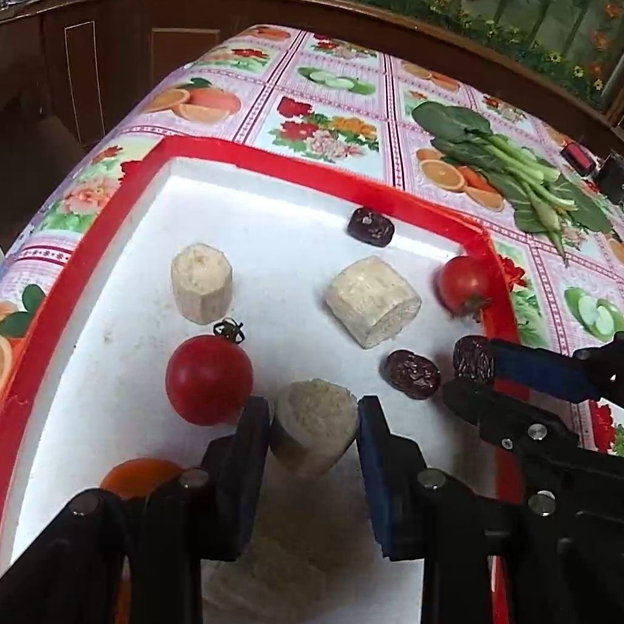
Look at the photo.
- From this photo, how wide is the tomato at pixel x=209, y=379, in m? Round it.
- Something like 0.03 m.
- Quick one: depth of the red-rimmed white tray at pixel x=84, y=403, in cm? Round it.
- Depth: 13 cm.
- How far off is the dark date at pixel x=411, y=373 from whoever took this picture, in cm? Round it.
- I'd estimate 15 cm.
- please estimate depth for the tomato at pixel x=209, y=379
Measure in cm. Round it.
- 12 cm.
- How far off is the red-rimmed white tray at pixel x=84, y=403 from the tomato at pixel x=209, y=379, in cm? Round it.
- Just about 6 cm.
